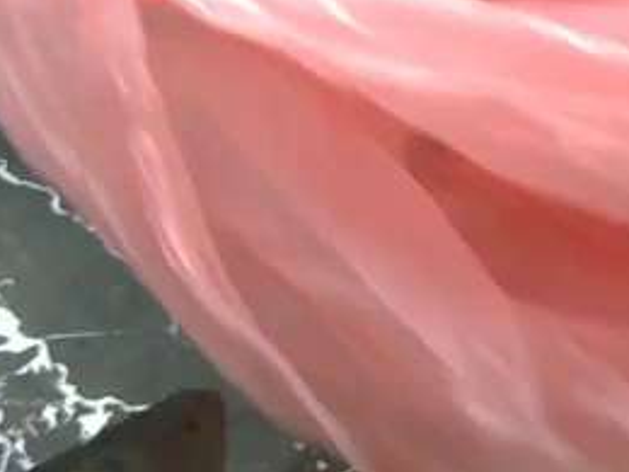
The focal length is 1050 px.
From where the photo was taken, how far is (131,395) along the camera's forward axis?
0.450 m

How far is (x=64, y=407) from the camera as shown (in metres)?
0.435

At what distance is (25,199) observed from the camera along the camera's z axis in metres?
0.464

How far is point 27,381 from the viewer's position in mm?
434

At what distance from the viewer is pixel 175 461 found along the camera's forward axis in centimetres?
13.3
